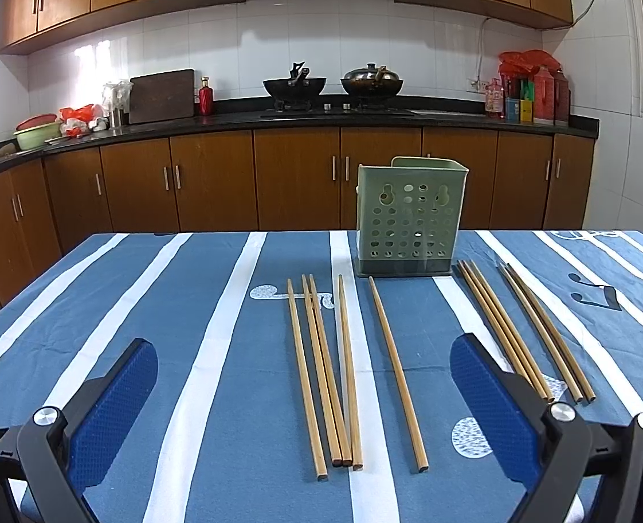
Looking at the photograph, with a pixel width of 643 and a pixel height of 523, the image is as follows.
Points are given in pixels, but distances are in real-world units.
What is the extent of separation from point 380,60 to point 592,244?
171.4cm

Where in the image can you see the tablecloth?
[203, 324]

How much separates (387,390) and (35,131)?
2252 millimetres

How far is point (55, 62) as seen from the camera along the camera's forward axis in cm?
157.0

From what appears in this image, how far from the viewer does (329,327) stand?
13.92 inches

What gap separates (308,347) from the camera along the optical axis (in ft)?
1.068

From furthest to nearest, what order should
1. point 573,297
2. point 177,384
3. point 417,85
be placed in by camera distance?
1. point 417,85
2. point 573,297
3. point 177,384

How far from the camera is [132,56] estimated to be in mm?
1651

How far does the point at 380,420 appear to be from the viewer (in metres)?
0.246

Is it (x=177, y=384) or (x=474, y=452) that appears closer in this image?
(x=474, y=452)

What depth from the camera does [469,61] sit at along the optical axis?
1.823 metres

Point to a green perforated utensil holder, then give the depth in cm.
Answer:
(407, 218), 41.4 cm

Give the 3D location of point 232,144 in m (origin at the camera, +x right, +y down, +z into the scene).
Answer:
(-0.377, -0.500, 1.423)

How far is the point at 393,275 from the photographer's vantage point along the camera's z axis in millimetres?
448

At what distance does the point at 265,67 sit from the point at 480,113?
1364 millimetres

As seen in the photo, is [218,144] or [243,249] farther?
[218,144]

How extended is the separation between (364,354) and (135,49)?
2216mm

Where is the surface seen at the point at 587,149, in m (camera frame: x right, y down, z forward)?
(1.552, -0.606, 1.544)

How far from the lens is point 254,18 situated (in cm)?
164.3

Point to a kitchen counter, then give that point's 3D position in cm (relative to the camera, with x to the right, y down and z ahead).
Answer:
[249,121], at (-30.7, -59.5, 140.2)
